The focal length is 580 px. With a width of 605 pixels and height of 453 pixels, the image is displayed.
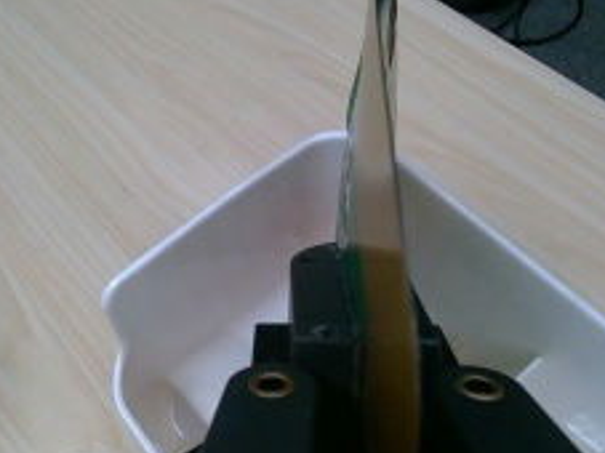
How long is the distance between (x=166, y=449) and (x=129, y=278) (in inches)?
3.50

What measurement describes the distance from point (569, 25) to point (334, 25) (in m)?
1.173

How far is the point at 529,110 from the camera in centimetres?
36.5

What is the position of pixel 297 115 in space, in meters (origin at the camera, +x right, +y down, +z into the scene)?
(-0.004, -0.068, 0.361)

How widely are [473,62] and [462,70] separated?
0.011 meters

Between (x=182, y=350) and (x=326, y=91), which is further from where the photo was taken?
(x=326, y=91)

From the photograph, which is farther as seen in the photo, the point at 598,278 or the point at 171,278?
the point at 598,278

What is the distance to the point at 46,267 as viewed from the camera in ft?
1.010

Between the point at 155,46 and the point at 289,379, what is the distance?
1.200 feet

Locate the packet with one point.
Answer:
(377, 195)

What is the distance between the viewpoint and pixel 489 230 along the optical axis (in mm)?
212

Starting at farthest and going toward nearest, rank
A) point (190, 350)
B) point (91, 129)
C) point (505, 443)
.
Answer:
point (91, 129) > point (190, 350) > point (505, 443)

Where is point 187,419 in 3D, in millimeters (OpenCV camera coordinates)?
(-53, 90, 264)

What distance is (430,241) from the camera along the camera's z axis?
235mm

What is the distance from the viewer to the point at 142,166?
0.342m

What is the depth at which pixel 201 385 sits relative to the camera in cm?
27.2

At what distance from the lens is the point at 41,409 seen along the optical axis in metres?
0.269

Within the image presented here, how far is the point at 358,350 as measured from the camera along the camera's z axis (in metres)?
0.080
